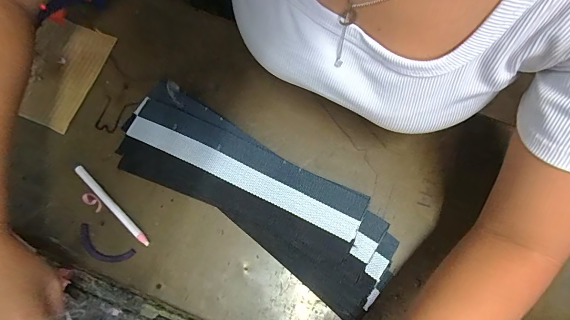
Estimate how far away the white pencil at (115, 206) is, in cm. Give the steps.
Edge pixels: (75, 166), (148, 245)
True size parallel to the image plane ≈ 12.2 cm
Apparent size = √((148 - 75)² + (245 - 166)²) = 108 px
Focal length ≈ 330 px
Depth = focal length · true size / apparent size = 330 · 12.2 / 108 = 37.3 cm
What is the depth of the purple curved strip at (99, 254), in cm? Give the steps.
Edge pixels: (80, 225), (134, 255)
True size parallel to the image plane ≈ 6.9 cm
Apparent size = √((134 - 80)² + (255 - 225)²) = 62 px
Depth = focal length · true size / apparent size = 330 · 6.9 / 62 = 36.7 cm
